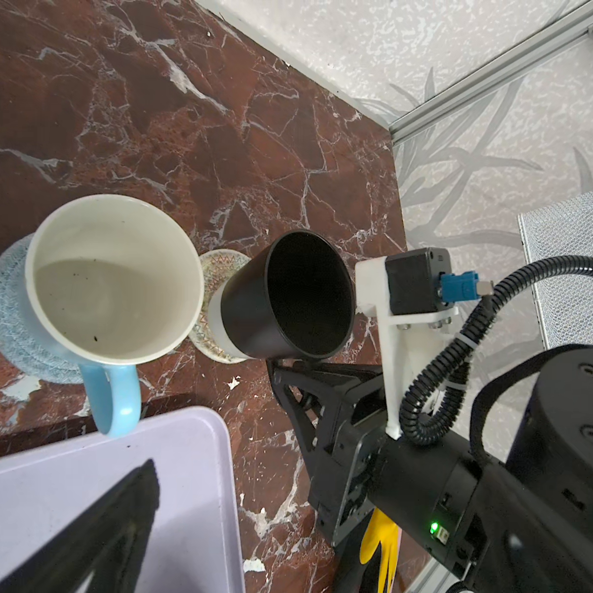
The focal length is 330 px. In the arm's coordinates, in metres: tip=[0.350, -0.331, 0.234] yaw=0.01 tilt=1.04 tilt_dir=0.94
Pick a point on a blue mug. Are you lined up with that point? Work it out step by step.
Blue mug: pixel (113, 276)
Where the gripper would land, going straight down: (97, 439)
Offset right in the picture ≈ -0.008 m (as if seen from straight overhead; perspective puts the point's pixel right of the landing spot)
Offset up in the picture ≈ 0.111 m
Picture right, in the arm's axes = (cos(yaw), sin(yaw)) = (cos(0.01), sin(0.01)) = (1.000, 0.010)
Picture up, in the arm's axes = (-sin(yaw), cos(yaw)) = (-0.010, 1.000)
Move = offset right × picture right + offset up × picture up = -0.008 × (1.000, 0.010) + 0.111 × (-0.010, 1.000) = (-0.009, 0.111) m
Goal = tip + move = (0.350, -0.331) + (-0.009, 0.111) = (0.341, -0.220) m
Length of the move = √((-0.009)² + 0.111²) = 0.111 m
Lined up (within 0.02 m)? 0.111 ≥ 0.02, so no
